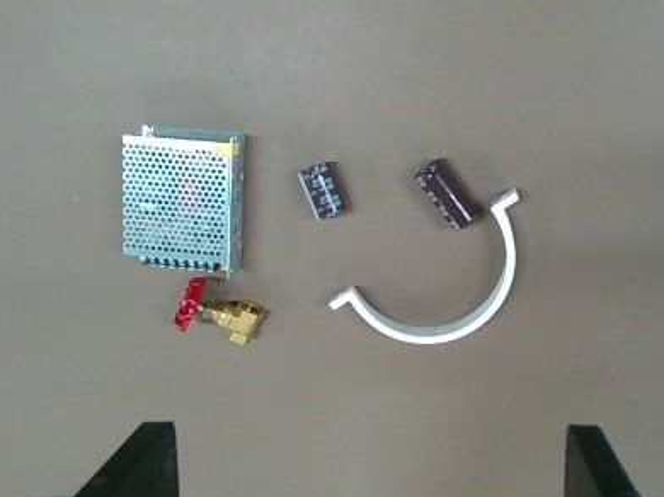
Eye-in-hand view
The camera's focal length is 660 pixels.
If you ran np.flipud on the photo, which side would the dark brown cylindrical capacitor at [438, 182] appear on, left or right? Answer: Right.
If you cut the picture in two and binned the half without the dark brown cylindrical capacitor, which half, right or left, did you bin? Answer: Left.
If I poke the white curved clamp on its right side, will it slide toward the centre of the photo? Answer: Yes.
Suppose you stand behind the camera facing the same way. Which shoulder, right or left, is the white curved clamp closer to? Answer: Right.
